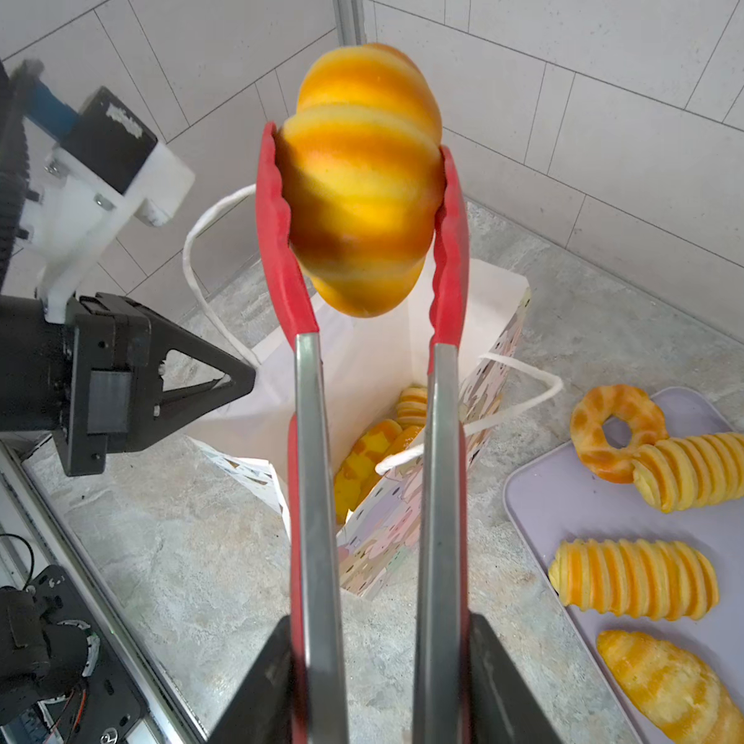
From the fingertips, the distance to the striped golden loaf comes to 11 cm.
